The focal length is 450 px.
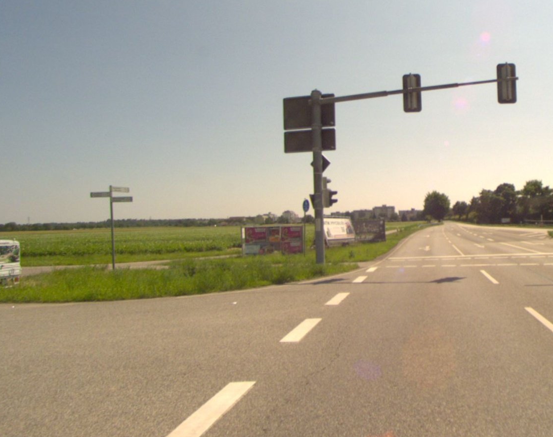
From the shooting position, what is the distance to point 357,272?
15615 millimetres

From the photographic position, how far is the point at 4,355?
310 inches

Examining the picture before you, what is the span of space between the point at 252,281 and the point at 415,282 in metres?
4.50

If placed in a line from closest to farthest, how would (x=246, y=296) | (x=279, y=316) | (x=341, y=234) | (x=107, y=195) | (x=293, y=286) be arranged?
(x=279, y=316)
(x=246, y=296)
(x=293, y=286)
(x=107, y=195)
(x=341, y=234)

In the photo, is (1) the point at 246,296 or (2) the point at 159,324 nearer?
(2) the point at 159,324

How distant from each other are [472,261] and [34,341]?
13.3 m

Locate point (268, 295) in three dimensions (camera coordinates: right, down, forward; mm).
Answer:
(-32, 1917, 11747)

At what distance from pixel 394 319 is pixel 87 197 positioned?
15234mm

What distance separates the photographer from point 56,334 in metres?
9.14

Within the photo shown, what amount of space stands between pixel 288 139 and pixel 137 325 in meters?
10.1

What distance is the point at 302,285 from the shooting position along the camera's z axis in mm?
13094

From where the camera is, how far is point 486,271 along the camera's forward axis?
12.8 metres

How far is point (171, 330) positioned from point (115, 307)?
379 cm

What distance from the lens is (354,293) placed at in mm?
10785

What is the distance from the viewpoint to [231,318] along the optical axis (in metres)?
9.14

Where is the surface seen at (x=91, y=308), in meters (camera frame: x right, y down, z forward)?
(-3.89, 2.08, 12.12)

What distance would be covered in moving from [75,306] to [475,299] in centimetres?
924

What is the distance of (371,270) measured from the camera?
15.7 m

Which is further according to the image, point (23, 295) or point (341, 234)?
point (341, 234)

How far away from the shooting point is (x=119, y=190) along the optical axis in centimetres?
1987

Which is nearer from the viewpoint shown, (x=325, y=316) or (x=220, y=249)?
(x=325, y=316)

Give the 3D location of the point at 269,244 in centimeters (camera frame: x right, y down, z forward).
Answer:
(-1, 143, 2586)

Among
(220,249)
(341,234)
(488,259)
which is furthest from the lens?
(220,249)
